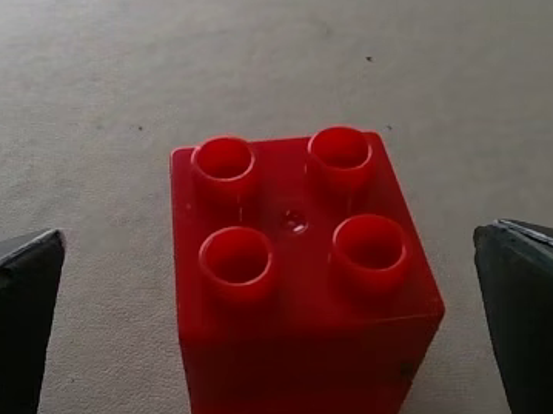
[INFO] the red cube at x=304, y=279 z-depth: 3.1 in
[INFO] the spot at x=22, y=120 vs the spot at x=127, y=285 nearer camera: The spot at x=127, y=285
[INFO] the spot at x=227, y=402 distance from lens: 3.4 in
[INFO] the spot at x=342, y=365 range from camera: 3.3 in
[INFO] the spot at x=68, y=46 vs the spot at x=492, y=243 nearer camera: The spot at x=492, y=243
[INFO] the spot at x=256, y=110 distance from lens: 5.8 in
